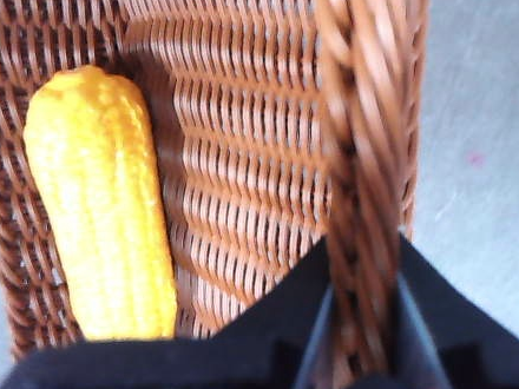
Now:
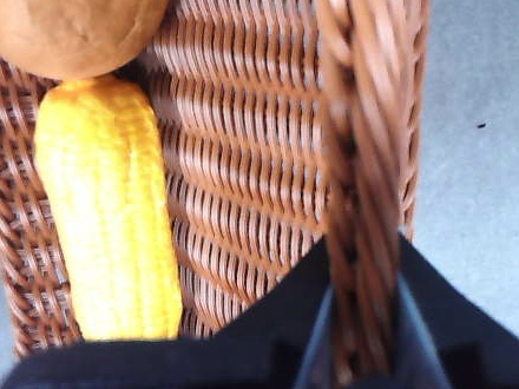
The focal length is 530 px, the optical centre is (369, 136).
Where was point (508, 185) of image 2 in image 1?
out of view
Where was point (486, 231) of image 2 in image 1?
out of view
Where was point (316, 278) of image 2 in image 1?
on the gripper
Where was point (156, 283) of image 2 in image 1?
moved
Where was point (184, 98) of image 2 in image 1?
moved
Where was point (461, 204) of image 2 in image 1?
out of view
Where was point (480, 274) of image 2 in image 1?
out of view
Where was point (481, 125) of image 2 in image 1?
out of view
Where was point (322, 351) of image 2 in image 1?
on the gripper
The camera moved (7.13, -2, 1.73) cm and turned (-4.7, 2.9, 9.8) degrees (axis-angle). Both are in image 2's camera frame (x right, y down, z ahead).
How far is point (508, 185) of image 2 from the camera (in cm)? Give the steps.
Same point in image 1: out of view, so can't triangulate
Estimated depth ≈ 32.7 cm
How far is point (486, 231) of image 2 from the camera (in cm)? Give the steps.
Same point in image 1: out of view, so can't triangulate
Estimated depth ≈ 33.2 cm
